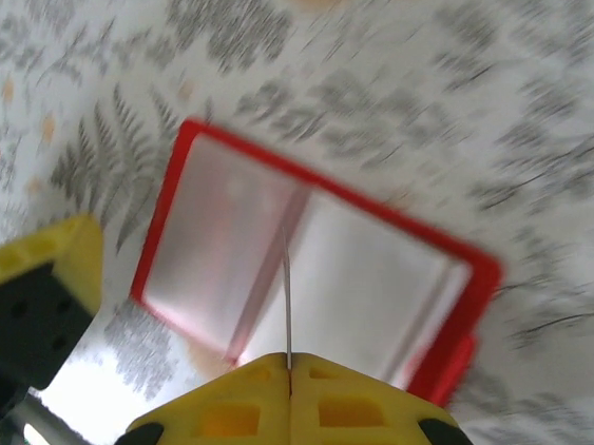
distance from camera to the spot at pixel (522, 320) - 153 mm
distance from camera to the spot at pixel (409, 231) - 169 mm
distance from camera to the spot at pixel (470, 81) - 157 mm
